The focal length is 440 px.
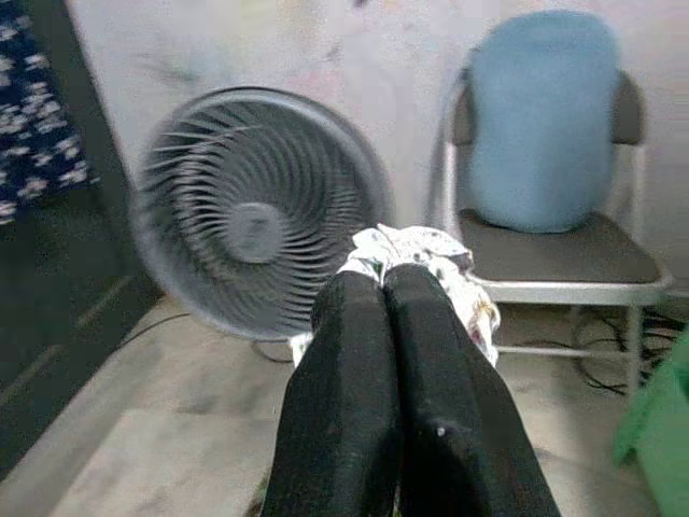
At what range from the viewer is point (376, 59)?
3.308 feet

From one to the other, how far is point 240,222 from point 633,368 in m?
0.884

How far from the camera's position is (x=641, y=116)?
0.875m

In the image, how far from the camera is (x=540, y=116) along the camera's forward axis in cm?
87.4

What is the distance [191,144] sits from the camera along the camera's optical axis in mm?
401

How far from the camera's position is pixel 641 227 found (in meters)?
0.910

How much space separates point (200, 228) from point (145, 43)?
0.876 metres

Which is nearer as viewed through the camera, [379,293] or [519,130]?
[379,293]

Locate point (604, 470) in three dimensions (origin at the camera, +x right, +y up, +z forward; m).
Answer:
(0.509, -0.420, 0.857)

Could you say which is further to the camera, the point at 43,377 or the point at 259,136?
the point at 43,377

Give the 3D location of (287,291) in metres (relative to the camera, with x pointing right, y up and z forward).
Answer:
(-0.058, -0.037, 0.444)

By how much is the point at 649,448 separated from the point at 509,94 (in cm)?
71.1

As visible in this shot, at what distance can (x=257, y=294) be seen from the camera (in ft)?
1.474

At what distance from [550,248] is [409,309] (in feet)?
2.878

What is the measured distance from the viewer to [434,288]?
0.271 feet

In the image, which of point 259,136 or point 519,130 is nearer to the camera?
point 259,136

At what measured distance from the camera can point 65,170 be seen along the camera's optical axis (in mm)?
958
